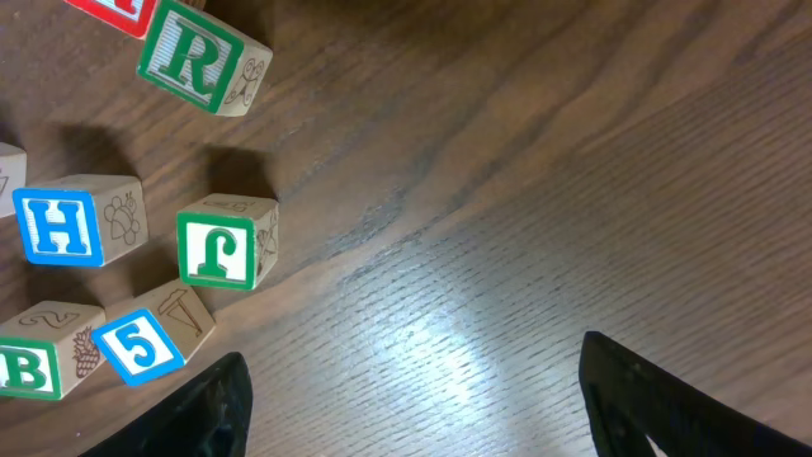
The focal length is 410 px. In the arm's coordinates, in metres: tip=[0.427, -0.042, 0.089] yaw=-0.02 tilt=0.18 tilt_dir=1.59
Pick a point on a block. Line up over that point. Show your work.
Block: pixel (80, 211)
Spot straight below the gripper: (404, 250)
Error right in the picture ≈ -0.121 m
Error up in the picture ≈ 0.024 m
Picture right, in the arm's axes = (cos(yaw), sin(yaw)) = (cos(-0.02), sin(-0.02)) = (1.000, -0.020)
Picture up, in the arm's axes = (-sin(yaw), cos(yaw)) = (0.020, 1.000)
Move = error right × picture right + error up × picture up = -0.121 × (1.000, -0.020) + 0.024 × (0.020, 1.000) = (-0.121, 0.026) m
New position = tip + move = (0.427, -0.042) + (-0.121, 0.026) = (0.306, -0.016) m
Length of the move = √((-0.121)² + 0.026²) = 0.124 m
Lined up before the move (within 0.02 m)? 0.124 ≥ 0.02, so no
